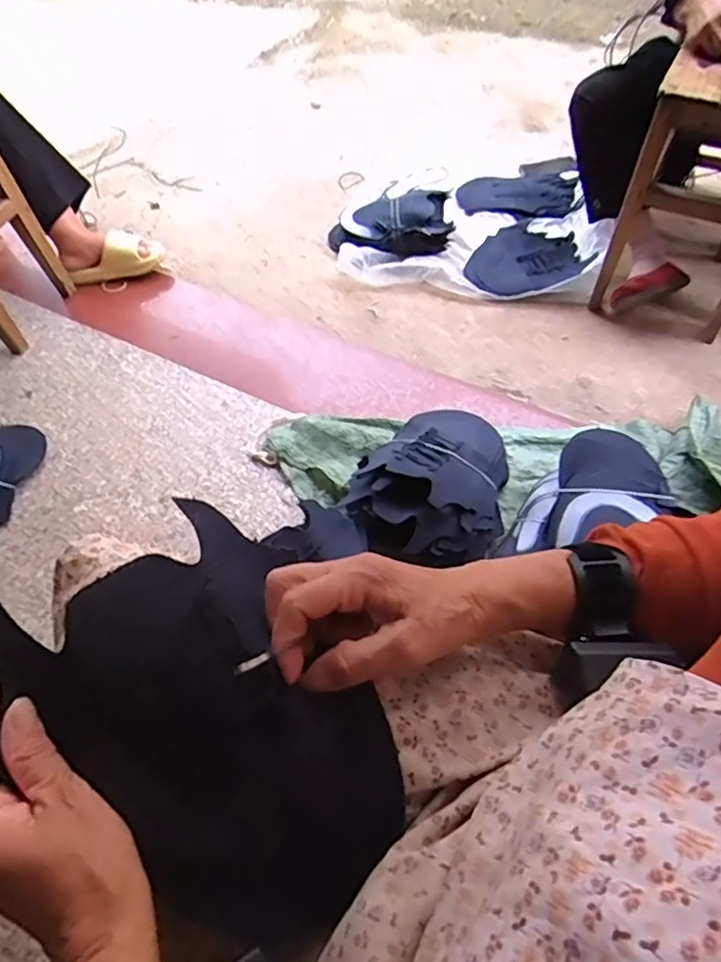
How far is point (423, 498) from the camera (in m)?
0.894
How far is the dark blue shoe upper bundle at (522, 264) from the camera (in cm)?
141.6
